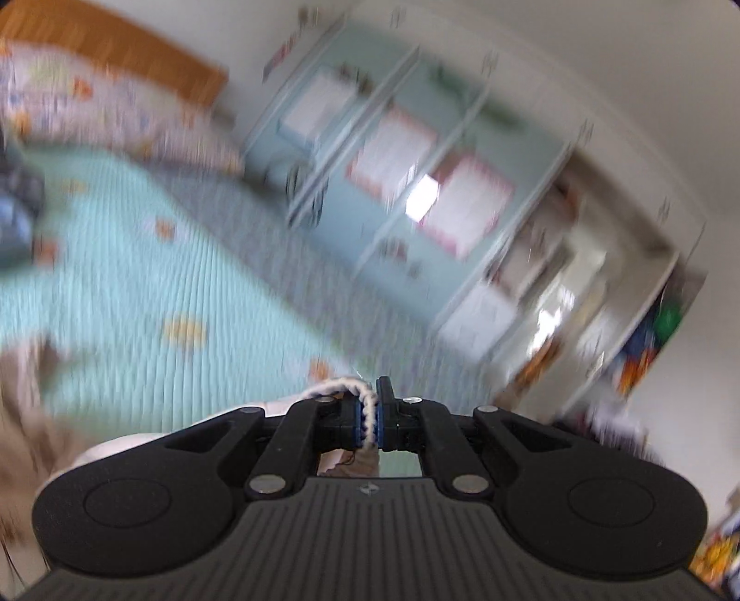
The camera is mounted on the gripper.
**Question:** Please identify which of the spot at pixel (309, 563) and the wardrobe seen at (407, 185) is nearest the camera. Answer in a sentence.
**Answer:** It's the spot at pixel (309, 563).

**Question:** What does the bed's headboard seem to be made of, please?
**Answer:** Wood.

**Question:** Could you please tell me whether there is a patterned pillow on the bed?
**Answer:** Yes, there is.

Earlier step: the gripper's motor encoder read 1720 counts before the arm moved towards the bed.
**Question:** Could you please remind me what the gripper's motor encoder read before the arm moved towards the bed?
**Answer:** 1720 counts.

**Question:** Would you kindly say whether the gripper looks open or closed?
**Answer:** It looks closed or nearly closed.

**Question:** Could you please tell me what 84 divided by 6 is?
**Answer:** 14.

